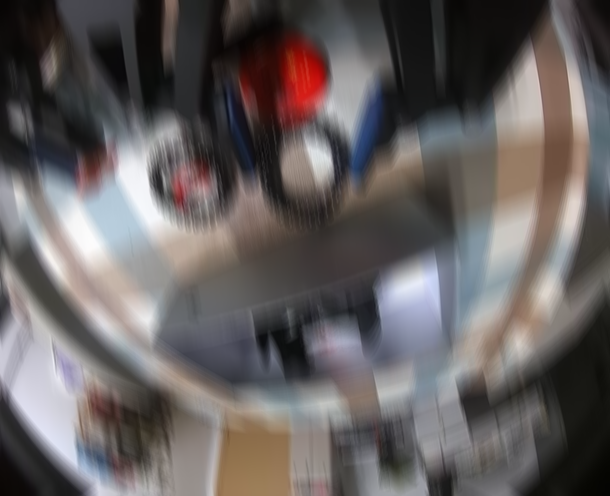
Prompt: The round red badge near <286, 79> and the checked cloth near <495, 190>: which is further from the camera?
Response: the checked cloth

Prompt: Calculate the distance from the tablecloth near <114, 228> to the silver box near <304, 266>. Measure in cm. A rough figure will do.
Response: roughly 16 cm

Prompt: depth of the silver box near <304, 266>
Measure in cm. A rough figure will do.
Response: roughly 11 cm

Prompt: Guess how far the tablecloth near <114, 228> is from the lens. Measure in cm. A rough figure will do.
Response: roughly 15 cm

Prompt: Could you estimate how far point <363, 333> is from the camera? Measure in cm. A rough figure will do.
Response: roughly 14 cm

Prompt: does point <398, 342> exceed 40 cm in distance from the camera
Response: no

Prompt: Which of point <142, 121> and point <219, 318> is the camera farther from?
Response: point <219, 318>

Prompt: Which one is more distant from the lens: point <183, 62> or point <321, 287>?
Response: point <321, 287>

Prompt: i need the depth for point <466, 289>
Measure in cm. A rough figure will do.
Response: roughly 18 cm

